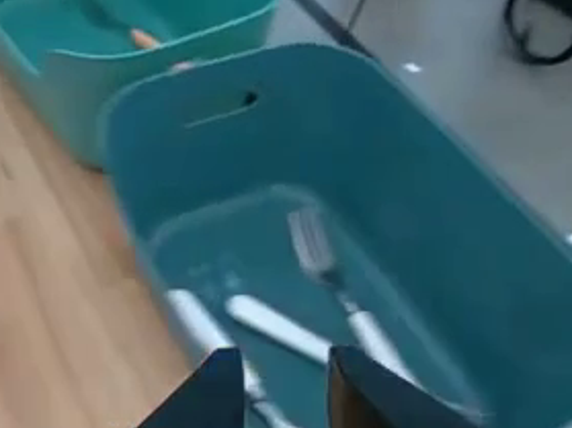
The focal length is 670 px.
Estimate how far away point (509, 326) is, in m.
0.380
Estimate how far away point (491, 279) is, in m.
0.383
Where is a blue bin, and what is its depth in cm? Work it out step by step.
Location: (398, 152)
Edge pixels: (226, 59), (470, 414)
Apparent size = sqrt((470 - 226)^2 + (414 - 59)^2) = 431 px
Real size: about 26.4 cm
Distance = focal length * real size / apparent size = 670 * 26.4 / 431 = 41.0 cm
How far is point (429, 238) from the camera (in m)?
0.416
